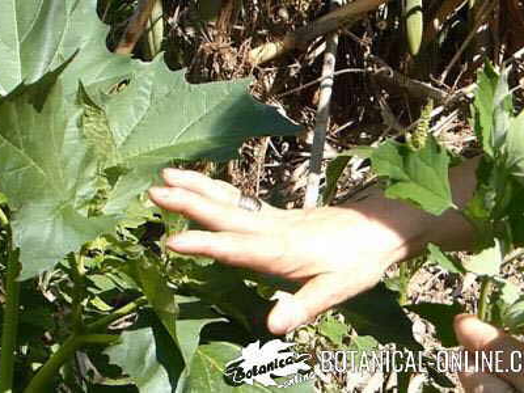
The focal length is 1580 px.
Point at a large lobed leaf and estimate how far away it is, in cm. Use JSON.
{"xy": [42, 174], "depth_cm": 107.9}
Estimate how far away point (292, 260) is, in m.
1.091
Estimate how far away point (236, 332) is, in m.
1.236
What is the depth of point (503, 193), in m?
1.021
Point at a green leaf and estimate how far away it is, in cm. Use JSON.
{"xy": [180, 119], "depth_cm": 124.7}
